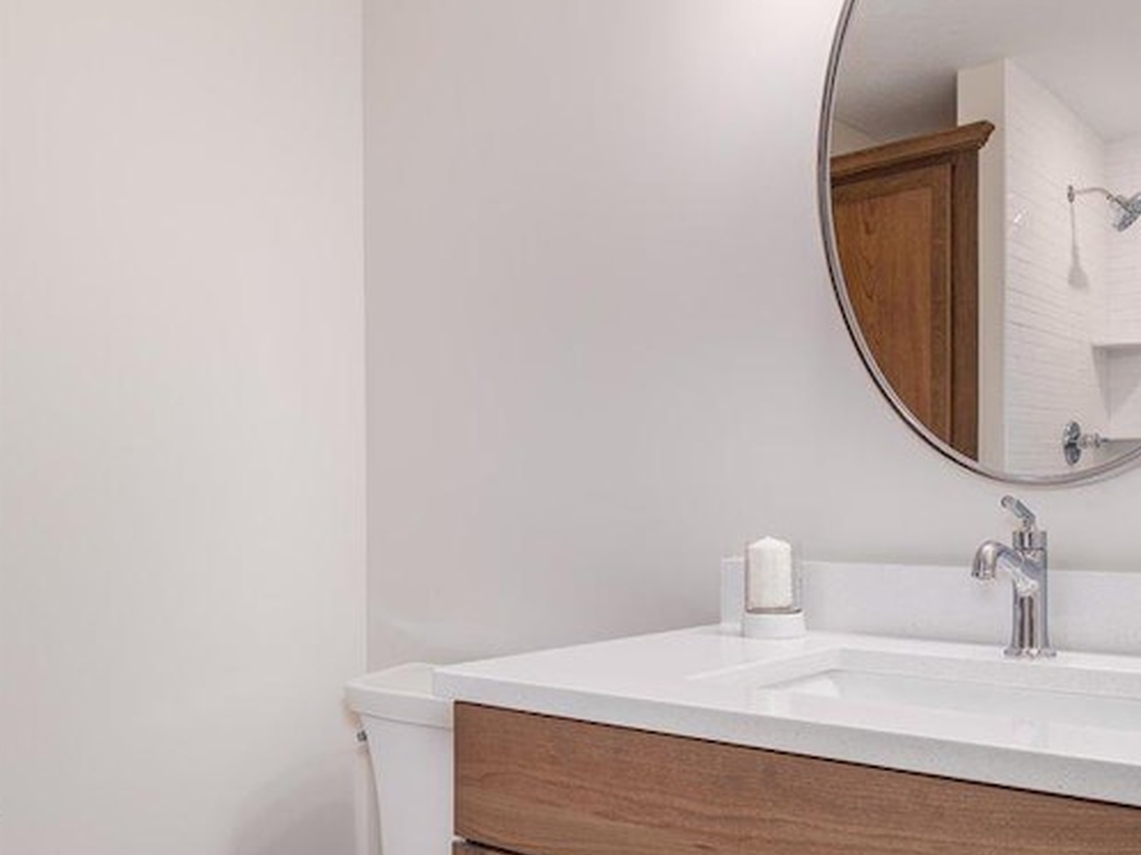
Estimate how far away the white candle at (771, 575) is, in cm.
157.3
